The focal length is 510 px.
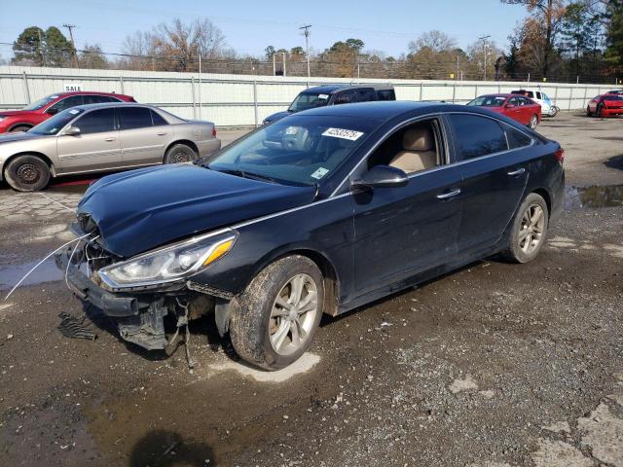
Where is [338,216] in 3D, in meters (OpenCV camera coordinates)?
(0.18, -0.11, 3.46)

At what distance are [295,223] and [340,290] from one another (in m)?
0.65

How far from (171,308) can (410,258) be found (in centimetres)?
189

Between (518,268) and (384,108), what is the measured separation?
7.56 feet

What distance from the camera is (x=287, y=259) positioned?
325 cm

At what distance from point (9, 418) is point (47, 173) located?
756 cm

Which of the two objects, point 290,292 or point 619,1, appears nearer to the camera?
point 290,292

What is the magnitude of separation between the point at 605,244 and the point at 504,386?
12.5 feet

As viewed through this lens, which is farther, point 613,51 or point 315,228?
point 613,51

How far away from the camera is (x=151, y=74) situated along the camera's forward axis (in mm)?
24141

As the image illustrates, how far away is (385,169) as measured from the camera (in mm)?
3562

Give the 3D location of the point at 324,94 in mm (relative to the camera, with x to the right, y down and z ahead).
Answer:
(377, -3976, 14727)

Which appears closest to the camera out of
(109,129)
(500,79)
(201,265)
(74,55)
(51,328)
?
(201,265)

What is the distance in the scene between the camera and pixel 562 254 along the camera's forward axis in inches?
227

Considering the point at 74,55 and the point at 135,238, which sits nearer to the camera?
the point at 135,238

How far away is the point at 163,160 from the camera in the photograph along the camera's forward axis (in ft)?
35.0

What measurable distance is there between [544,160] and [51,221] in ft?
21.1

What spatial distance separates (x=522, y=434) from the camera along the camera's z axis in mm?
2758

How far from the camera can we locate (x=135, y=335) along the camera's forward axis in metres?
3.06

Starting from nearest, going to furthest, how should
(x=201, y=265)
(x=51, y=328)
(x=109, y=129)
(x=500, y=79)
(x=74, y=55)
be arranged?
(x=201, y=265), (x=51, y=328), (x=109, y=129), (x=74, y=55), (x=500, y=79)

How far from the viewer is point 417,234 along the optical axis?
3990mm

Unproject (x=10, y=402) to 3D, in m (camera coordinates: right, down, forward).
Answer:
(-1.79, 1.00, 3.05)

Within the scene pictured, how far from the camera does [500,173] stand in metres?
4.67
